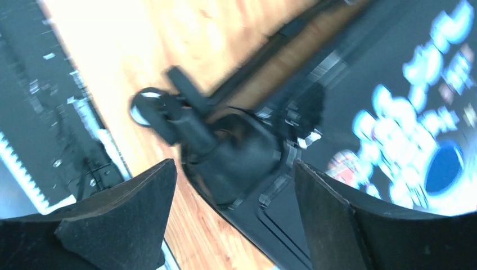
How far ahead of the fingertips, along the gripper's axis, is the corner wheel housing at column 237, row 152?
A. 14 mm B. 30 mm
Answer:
B.
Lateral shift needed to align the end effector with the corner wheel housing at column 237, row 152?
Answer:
7 mm right.
